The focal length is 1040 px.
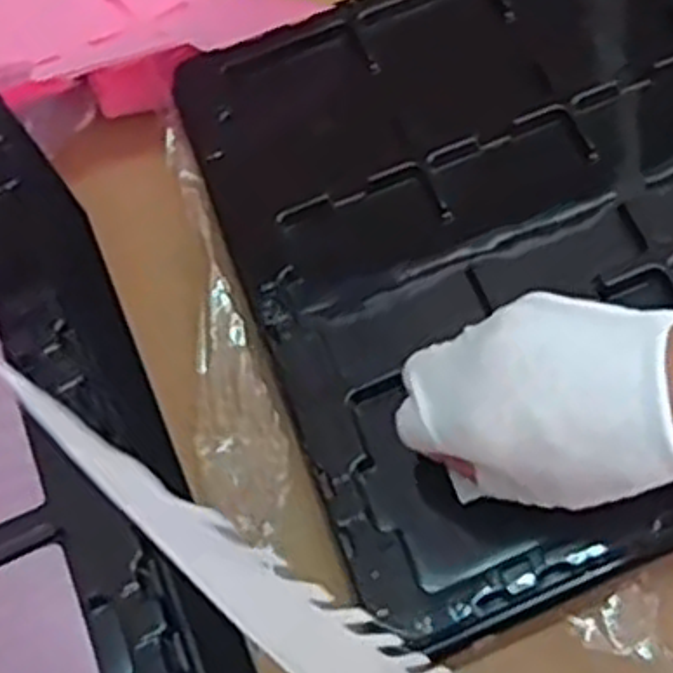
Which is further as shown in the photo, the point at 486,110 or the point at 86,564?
the point at 486,110

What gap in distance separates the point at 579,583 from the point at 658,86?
0.836 feet

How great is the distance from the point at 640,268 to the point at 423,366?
0.425 ft

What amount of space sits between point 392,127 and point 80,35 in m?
0.208

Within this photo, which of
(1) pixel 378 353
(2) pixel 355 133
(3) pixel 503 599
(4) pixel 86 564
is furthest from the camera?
(2) pixel 355 133

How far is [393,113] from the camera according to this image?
1.794 feet

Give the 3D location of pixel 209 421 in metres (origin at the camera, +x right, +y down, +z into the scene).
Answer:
(-0.061, 0.041, 0.527)

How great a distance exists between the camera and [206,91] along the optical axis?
0.565m

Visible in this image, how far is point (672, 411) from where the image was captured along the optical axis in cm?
36.6

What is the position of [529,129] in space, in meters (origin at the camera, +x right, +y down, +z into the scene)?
(0.101, -0.108, 0.528)

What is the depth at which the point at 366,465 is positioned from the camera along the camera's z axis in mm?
469

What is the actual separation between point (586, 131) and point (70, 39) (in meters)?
0.311

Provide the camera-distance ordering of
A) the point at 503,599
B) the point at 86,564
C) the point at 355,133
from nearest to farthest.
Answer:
the point at 86,564 → the point at 503,599 → the point at 355,133

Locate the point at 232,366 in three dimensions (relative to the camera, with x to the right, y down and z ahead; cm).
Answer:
(-5.0, 1.4, 53.1)

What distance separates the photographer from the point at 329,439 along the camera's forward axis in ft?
1.571

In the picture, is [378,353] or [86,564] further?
[378,353]

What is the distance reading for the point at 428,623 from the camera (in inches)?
17.21

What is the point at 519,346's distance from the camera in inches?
15.34

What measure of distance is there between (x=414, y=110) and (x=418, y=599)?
0.252 meters

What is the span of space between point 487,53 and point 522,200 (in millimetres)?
94

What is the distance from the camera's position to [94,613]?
1.284 feet

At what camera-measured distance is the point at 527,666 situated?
45.6 cm

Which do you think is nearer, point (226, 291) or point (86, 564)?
point (86, 564)
